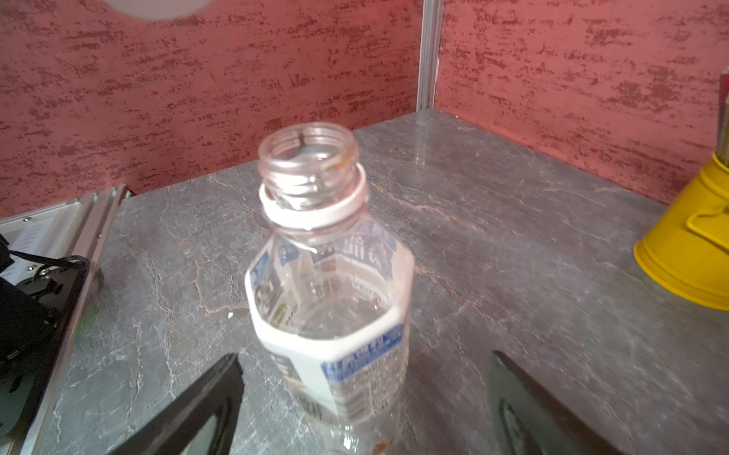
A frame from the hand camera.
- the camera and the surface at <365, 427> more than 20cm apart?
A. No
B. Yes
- A. No
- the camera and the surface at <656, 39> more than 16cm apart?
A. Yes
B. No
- A. Yes
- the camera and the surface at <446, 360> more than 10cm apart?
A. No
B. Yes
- B. Yes
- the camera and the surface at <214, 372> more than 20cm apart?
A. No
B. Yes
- A. No
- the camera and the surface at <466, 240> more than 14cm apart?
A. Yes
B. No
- A. Yes
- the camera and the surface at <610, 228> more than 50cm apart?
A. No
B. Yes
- A. No
